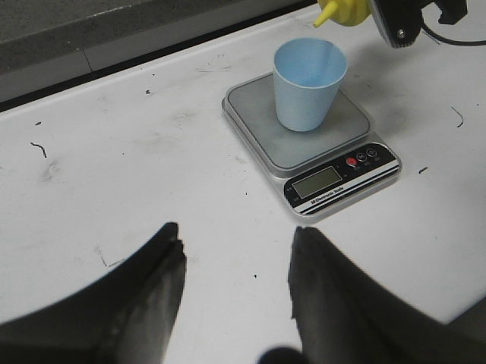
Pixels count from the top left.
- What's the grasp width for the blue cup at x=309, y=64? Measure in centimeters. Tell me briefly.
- Maybe 6.6 cm.
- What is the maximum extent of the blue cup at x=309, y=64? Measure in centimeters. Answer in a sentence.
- I'd guess 9.9 cm.
